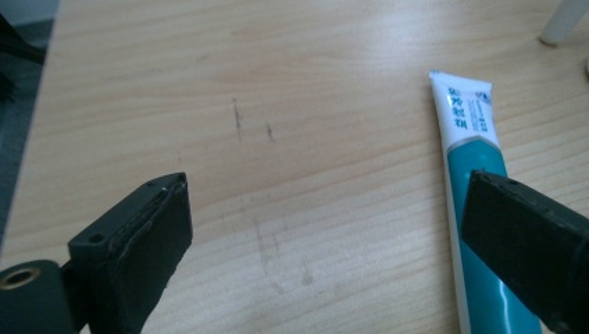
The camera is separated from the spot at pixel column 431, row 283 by 16 cm.
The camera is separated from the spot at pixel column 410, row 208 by 18 cm.
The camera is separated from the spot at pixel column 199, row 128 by 22 cm.
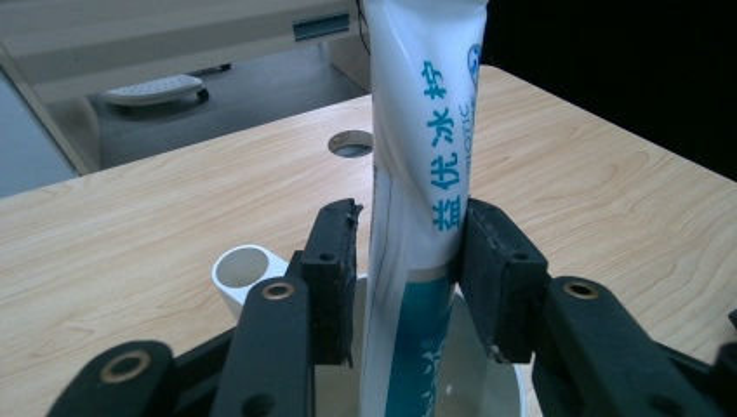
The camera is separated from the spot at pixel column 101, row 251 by 28 cm.
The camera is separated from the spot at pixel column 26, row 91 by 104 cm.
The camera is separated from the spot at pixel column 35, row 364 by 22 cm.
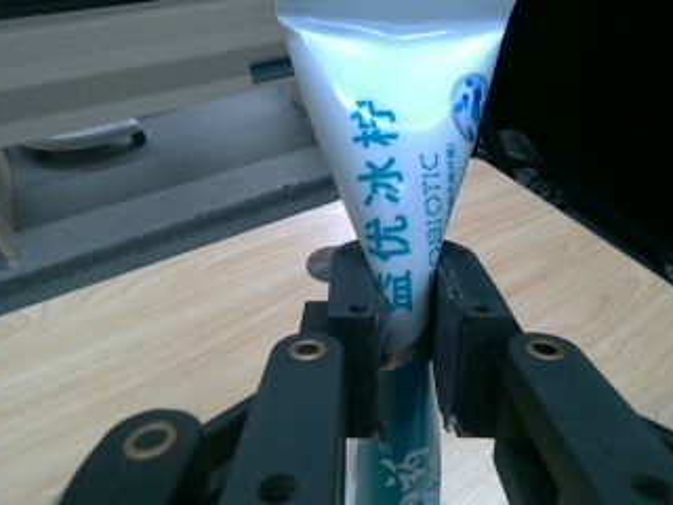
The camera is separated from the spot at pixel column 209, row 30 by 124 cm.
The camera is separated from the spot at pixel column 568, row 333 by 36 cm.
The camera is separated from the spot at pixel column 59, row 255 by 135 cm.
